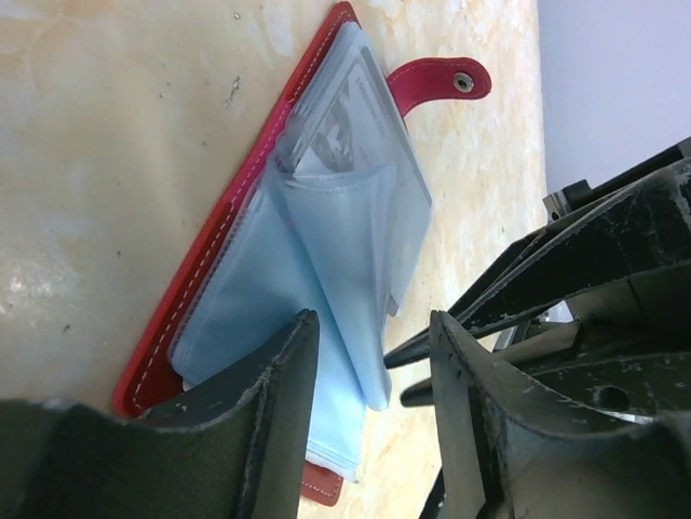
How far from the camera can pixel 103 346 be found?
3.97 inches

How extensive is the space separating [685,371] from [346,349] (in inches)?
4.10

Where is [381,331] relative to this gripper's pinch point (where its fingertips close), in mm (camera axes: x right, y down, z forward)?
(6, 8, 27)

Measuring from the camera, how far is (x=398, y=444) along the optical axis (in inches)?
9.01

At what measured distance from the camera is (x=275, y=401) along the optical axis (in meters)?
0.09

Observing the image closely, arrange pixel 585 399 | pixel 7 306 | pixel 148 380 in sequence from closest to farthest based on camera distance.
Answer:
pixel 7 306, pixel 148 380, pixel 585 399

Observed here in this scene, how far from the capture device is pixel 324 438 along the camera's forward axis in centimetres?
16.5

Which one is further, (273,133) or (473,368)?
(273,133)

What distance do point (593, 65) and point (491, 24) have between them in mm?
346

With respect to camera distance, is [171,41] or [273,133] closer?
[171,41]

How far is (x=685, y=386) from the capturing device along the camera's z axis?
4.36 inches

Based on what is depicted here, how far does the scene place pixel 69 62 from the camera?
0.09 metres

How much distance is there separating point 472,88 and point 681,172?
0.450ft

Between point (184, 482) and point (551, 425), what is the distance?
4.6 centimetres

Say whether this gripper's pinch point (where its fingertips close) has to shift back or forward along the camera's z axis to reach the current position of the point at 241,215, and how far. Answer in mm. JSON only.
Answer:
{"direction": "back", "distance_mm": 19}

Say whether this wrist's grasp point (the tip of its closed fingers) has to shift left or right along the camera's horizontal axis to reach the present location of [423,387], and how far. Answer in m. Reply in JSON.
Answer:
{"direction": "right", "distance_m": 0.022}

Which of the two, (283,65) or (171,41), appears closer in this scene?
(171,41)

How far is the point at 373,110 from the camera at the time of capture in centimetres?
17.4

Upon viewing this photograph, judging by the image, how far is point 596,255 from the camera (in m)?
0.12

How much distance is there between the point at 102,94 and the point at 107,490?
0.282 ft

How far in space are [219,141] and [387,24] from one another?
125mm

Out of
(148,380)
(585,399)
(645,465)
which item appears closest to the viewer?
(645,465)

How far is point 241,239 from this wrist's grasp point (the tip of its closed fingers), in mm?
49

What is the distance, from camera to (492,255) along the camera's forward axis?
0.38m

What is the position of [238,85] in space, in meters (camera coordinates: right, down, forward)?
(-0.030, -0.049, 0.133)

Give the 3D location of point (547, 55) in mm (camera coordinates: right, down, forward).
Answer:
(290, -292, 649)

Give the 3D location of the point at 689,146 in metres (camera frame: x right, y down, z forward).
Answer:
(0.087, -0.028, 0.112)
